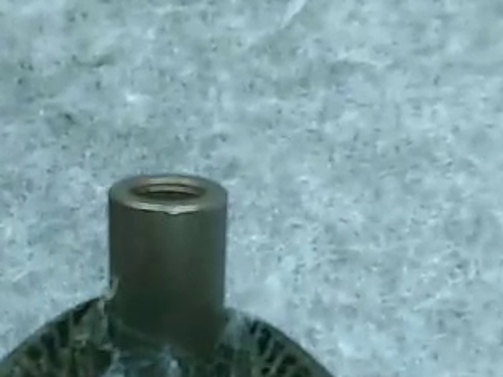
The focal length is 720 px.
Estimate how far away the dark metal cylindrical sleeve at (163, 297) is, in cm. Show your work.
Real span ≈ 1.8 cm
Edge pixels: (110, 297), (224, 297)
Apparent span = 224 - 110 = 114 px
Depth = focal length * real span / apparent span = 720 * 1.8 / 114 = 11.4 cm
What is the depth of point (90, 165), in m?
0.16
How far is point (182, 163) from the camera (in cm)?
16.1
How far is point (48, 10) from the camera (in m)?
0.17
